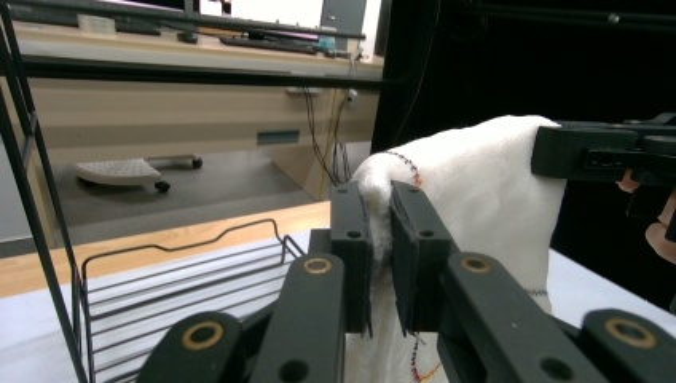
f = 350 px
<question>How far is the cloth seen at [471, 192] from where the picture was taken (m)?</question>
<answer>about 0.15 m</answer>
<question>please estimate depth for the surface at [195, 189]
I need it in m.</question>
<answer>about 1.82 m</answer>
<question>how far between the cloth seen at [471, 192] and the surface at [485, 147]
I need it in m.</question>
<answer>about 0.02 m</answer>
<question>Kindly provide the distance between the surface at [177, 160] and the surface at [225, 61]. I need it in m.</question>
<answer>about 0.97 m</answer>
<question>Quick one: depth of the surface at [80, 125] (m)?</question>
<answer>about 1.16 m</answer>
